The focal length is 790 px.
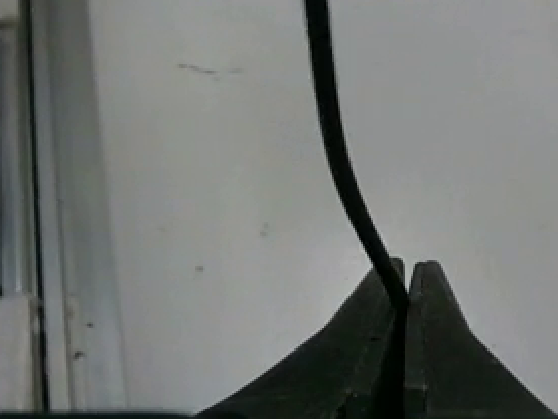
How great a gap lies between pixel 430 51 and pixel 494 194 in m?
0.113

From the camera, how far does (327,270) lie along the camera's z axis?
1.432 feet

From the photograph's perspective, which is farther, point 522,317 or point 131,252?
point 131,252

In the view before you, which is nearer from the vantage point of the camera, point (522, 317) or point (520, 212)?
point (522, 317)

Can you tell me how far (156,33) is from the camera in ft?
1.774

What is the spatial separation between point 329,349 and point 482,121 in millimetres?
394

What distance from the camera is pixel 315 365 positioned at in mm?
95

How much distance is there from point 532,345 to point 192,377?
0.174 metres

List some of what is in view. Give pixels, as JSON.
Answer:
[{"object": "cable", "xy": [315, 3]}]

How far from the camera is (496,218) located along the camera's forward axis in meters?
0.435

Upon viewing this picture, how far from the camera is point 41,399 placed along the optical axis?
43.2 centimetres

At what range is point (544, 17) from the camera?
0.503 metres

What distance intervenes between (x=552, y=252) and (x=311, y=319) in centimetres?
13.6

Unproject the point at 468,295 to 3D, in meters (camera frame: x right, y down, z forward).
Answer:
(0.101, 0.046, 0.416)

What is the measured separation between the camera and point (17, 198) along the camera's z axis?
0.485 meters

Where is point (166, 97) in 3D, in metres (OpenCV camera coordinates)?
(-0.068, -0.070, 0.512)

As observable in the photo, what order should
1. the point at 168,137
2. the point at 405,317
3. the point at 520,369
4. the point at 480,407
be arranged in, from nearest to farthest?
the point at 480,407
the point at 405,317
the point at 520,369
the point at 168,137

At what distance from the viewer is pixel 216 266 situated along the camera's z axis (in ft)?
1.470
